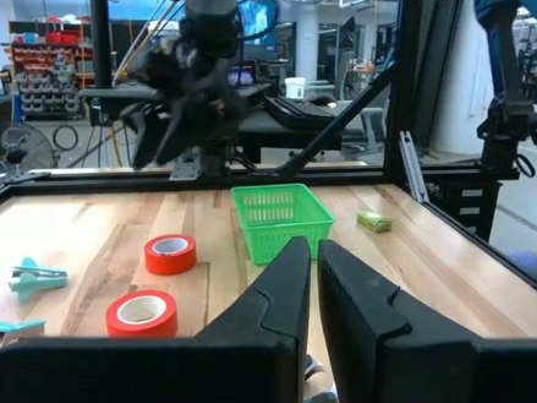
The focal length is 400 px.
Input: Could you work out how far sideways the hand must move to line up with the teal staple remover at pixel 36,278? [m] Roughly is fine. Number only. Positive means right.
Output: -0.28
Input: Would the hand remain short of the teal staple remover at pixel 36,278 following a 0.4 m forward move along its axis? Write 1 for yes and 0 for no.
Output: 0
